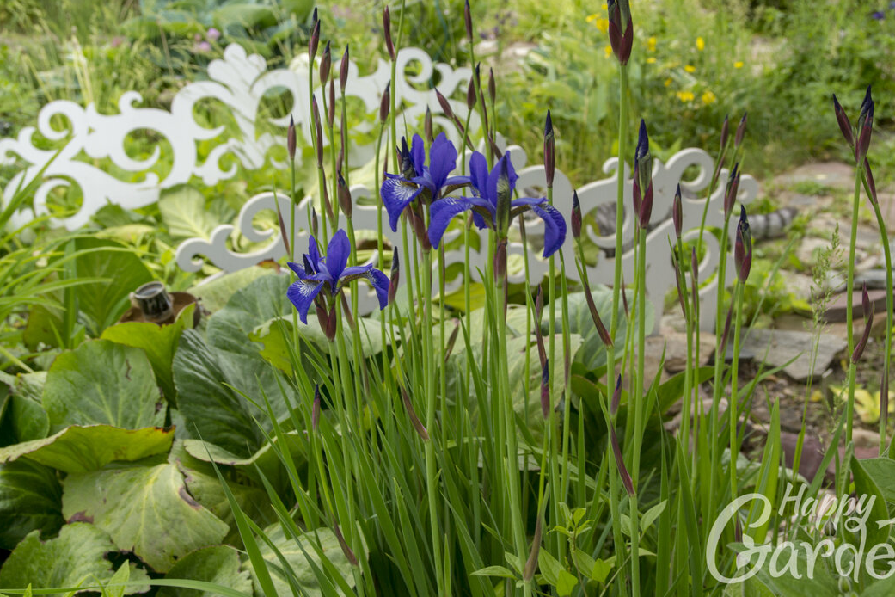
Of the rock seen at (x=790, y=352) and the large green bergenia leaf seen at (x=88, y=447), the more remote from the camera is the rock.
The spot at pixel (x=98, y=478) lies at roughly 3 ft from the camera.
The photo places the spot at pixel (x=81, y=123) at a depth of 5 ft.
Checking the spot at pixel (x=39, y=409) against the spot at pixel (x=144, y=204), the one with less depth is the spot at pixel (x=39, y=409).
The actual distance between the spot at pixel (x=98, y=478) and the rock seen at (x=790, y=352) is close to 3 ft.
